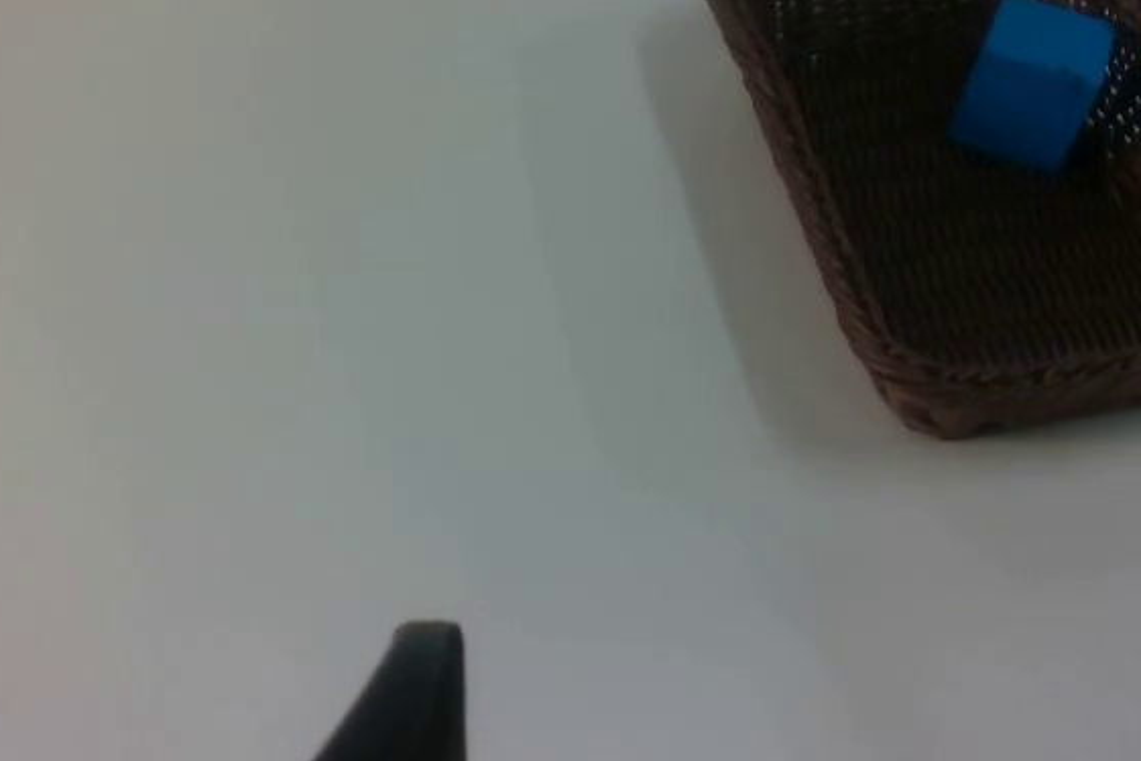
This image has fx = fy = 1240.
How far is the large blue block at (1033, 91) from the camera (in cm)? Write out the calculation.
Actual span: about 6.6 cm
Edges: (1009, 159), (1063, 10)
Span in pixels = sqrt((1063 - 1009)^2 + (159 - 10)^2) = 158 px
Depth = focal length * actual span / span in pixels = 1240 * 6.6 / 158 = 51.8 cm
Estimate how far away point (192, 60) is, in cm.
65.5
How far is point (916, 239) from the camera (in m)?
0.538
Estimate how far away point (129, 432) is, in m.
0.497
